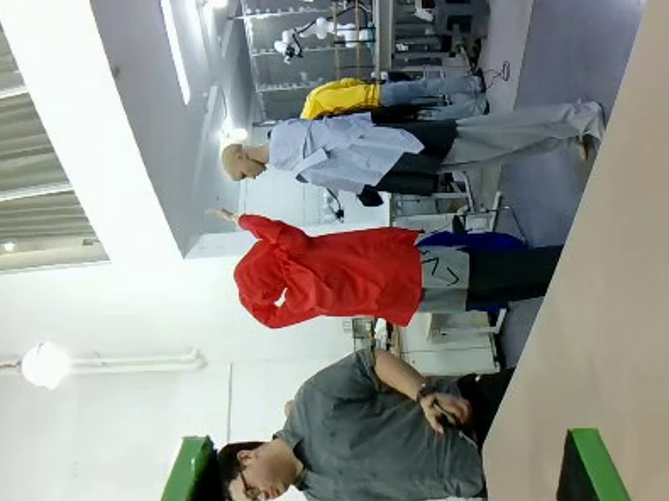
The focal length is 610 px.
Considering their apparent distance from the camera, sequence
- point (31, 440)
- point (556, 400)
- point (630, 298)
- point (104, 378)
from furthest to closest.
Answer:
point (104, 378), point (31, 440), point (556, 400), point (630, 298)

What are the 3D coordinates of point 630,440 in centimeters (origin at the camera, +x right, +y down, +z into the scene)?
(29.1, 18.8, 53.6)

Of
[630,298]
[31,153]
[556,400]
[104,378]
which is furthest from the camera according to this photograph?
[104,378]

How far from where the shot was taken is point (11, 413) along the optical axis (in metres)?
4.940

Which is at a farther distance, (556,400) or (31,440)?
(31,440)

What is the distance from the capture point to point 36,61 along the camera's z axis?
9.956ft

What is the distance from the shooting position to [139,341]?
5.428 meters

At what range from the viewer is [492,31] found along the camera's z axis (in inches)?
154.45

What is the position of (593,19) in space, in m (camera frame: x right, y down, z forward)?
(1.101, -1.026, 2.378)

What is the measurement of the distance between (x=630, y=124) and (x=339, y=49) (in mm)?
4733

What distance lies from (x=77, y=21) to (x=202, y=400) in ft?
13.641

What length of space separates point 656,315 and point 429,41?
4.114m

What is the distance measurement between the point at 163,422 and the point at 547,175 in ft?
13.765

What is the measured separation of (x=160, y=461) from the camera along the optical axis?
5.256 metres

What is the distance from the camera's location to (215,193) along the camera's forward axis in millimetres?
4819

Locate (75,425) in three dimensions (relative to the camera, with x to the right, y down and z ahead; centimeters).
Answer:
(-243.0, 157.3, 519.0)

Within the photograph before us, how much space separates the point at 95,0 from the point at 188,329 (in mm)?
3355

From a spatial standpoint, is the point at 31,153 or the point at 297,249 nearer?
the point at 297,249

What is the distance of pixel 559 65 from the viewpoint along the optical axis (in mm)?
2864

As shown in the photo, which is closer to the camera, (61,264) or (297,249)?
(297,249)

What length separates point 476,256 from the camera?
253.5 cm

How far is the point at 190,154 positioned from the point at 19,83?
4.430 feet

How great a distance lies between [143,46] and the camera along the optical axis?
341.5 centimetres
